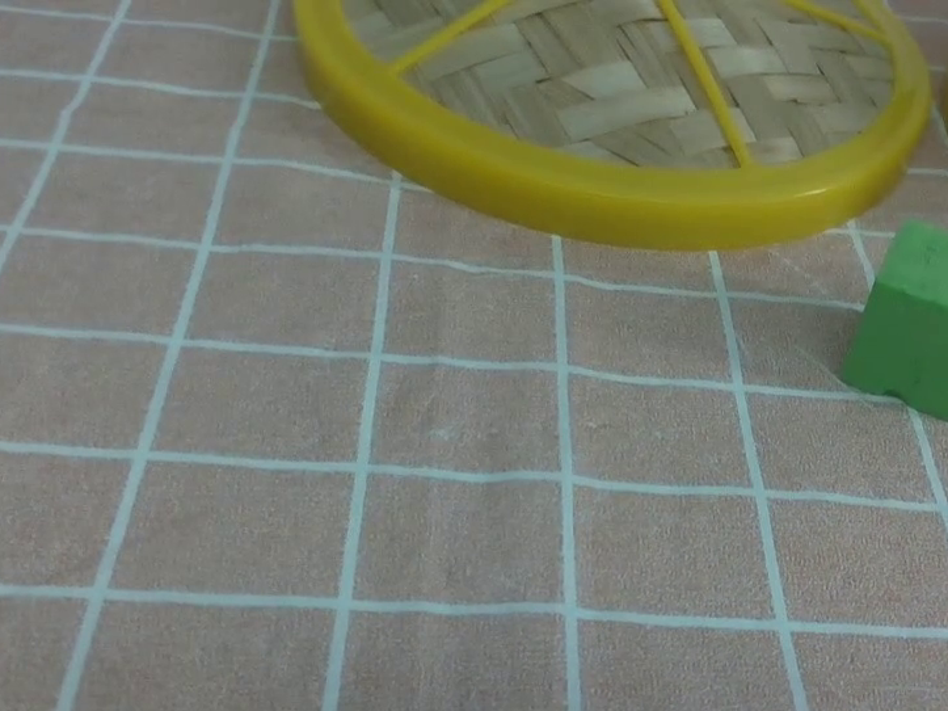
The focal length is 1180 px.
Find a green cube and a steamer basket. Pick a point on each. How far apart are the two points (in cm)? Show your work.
Green cube: at (946, 286), depth ≈ 30.6 cm
Steamer basket: at (631, 122), depth ≈ 36.0 cm
Gap in the image plane ≈ 9.9 cm
Depth gap = 36.0 − 30.6 = 5.4 cm
Straight-line distance = √(gap in the image plane² + depth gap²) = √(9.9² + 5.4²) = 11.3 cm
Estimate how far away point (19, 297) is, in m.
0.296
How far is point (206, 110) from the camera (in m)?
0.366
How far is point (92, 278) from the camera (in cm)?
30.6
